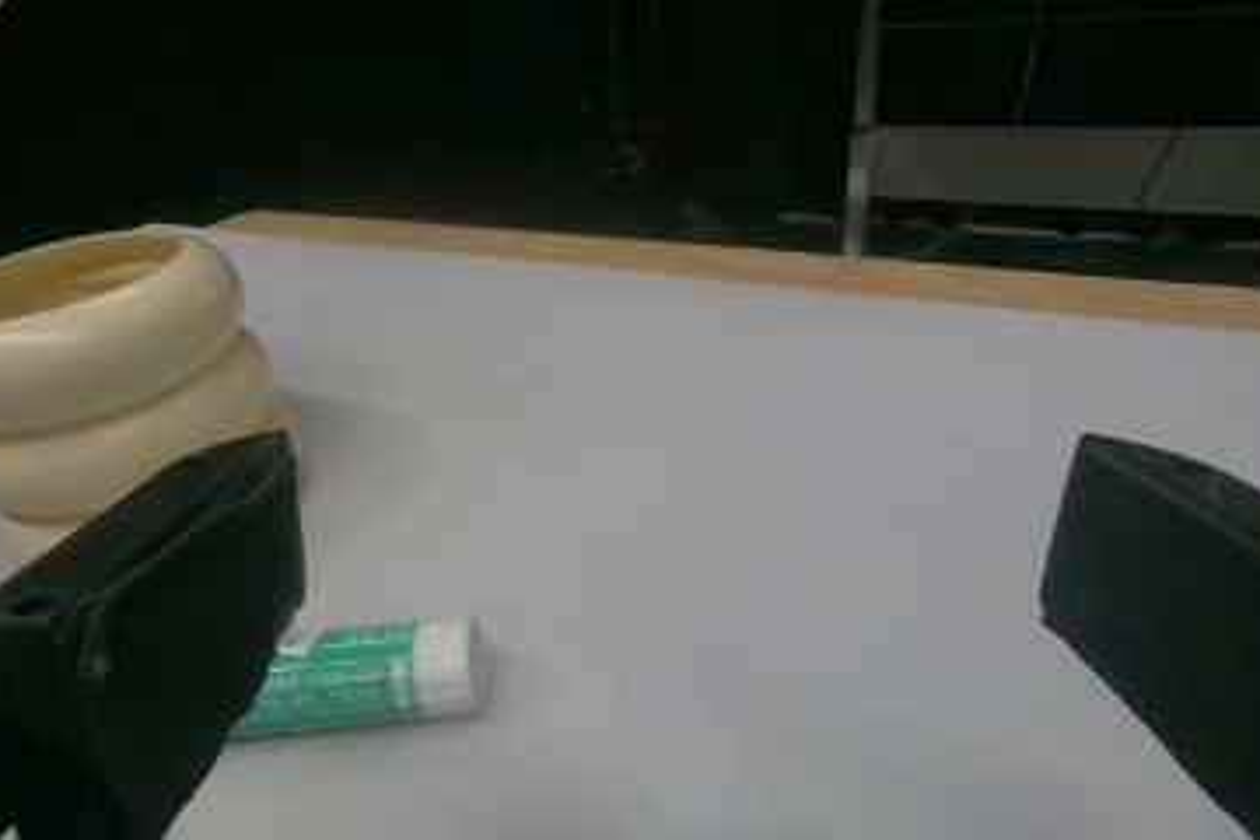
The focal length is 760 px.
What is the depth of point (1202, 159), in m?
1.34
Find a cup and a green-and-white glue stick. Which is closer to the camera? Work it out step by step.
Cup: at (82, 376), depth ≈ 21.6 cm
Green-and-white glue stick: at (358, 673), depth ≈ 19.3 cm
Comparison: 19.3 < 21.6
Closer to the camera: green-and-white glue stick
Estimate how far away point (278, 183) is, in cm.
123.8
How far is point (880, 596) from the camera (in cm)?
22.4
